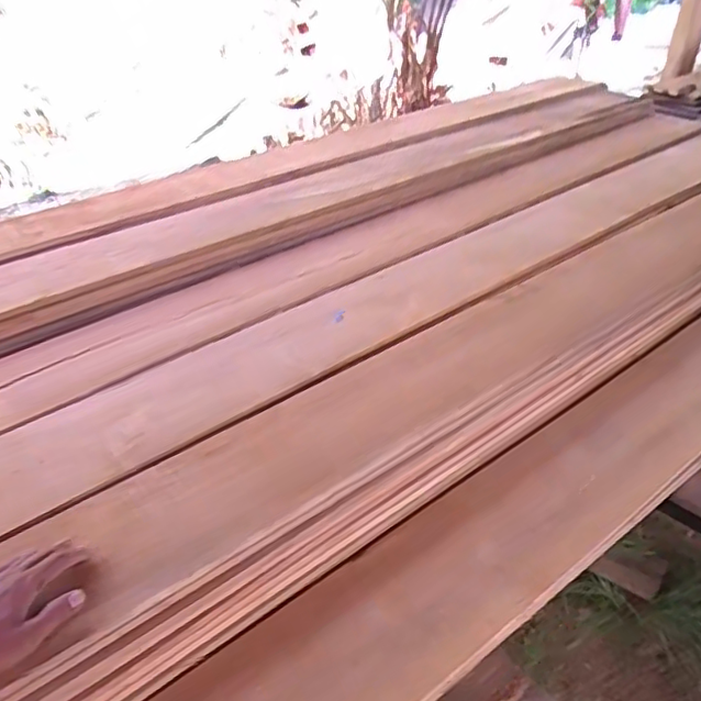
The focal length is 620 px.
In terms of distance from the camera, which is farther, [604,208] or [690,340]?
[604,208]

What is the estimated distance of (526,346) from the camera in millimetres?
1076

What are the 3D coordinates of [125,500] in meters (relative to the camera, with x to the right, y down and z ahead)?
(-0.281, 0.188, 0.749)

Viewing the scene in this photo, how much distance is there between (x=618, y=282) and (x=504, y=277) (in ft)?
0.724

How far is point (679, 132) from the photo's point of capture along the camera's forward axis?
2.068m

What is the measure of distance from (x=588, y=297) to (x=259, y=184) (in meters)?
0.797

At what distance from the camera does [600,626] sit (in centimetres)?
160.5

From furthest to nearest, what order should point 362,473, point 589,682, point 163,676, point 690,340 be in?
point 589,682 > point 690,340 > point 362,473 > point 163,676

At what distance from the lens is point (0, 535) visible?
0.707m

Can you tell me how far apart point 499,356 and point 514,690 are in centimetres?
51.8

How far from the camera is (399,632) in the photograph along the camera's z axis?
0.705 meters

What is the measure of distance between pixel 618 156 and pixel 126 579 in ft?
5.780

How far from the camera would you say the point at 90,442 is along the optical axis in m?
0.839

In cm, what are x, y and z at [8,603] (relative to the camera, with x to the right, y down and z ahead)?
(-33.5, 24.8, 57.6)

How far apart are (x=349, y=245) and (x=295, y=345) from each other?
0.393 metres

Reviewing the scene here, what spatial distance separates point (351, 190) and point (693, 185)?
92.7cm

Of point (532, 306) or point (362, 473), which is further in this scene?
point (532, 306)

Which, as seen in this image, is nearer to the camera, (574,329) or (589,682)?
(574,329)

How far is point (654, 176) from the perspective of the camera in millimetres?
1744

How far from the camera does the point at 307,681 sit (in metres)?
0.661

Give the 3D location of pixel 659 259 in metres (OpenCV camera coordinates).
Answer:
(0.658, -0.190, 1.357)

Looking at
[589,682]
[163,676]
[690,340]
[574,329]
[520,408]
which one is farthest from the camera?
[589,682]

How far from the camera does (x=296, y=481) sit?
0.780 metres
